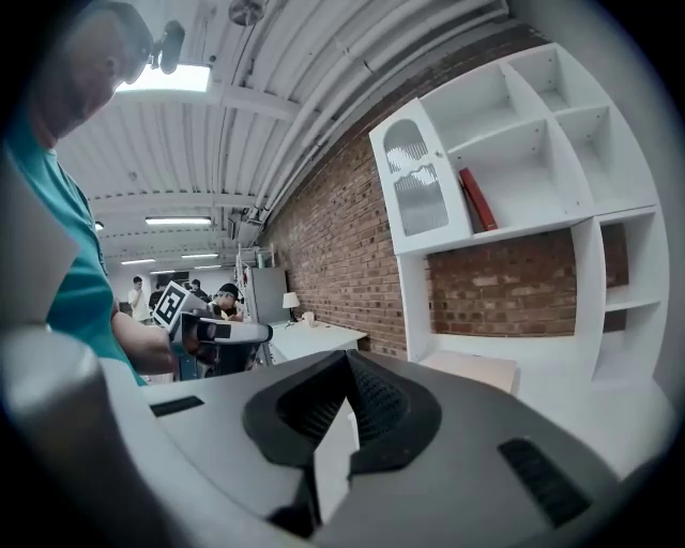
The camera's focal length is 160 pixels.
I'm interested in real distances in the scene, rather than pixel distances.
Straight-line distance, the spot at pixel (295,325) to the spot at pixel (274,180): 2.17 metres.
The camera's distance to the spot at pixel (274,180) comes out to 2.16 metres.
The distance from the camera to the spot at pixel (300,317) is 2.18 metres.
From where the picture was taken, the spot at pixel (393,204) is about 0.63 metres away.
Seen from the camera, the spot at pixel (329,271) lies at a depth of 1.59 metres.
The spot at pixel (252,191) sits 2.38 metres from the camera.
Taking depth into account, the spot at pixel (360,168) and the spot at pixel (300,317) are 1.94 metres apart.
